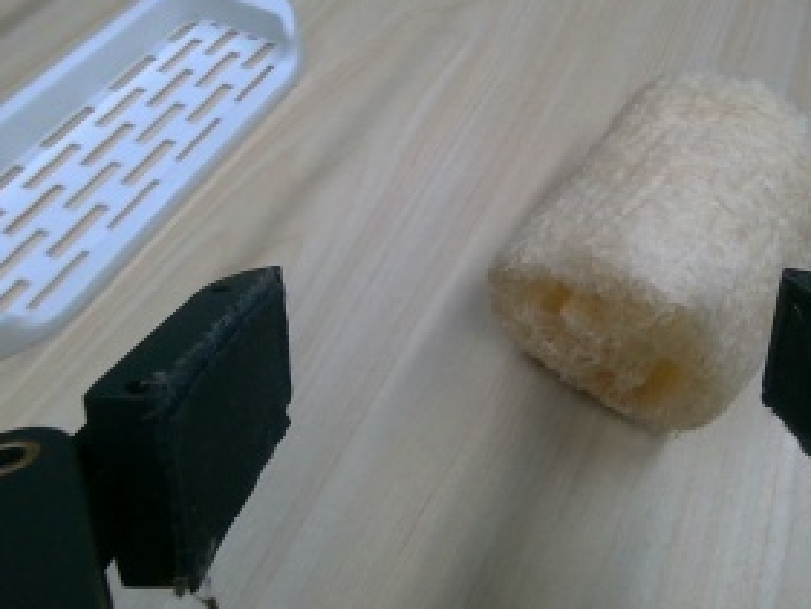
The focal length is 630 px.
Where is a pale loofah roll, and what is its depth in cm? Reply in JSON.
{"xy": [636, 269], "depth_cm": 12.0}
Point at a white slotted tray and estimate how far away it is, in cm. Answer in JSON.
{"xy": [7, 226], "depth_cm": 19.4}
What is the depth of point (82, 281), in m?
0.182
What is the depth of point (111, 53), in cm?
22.5
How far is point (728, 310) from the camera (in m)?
0.125
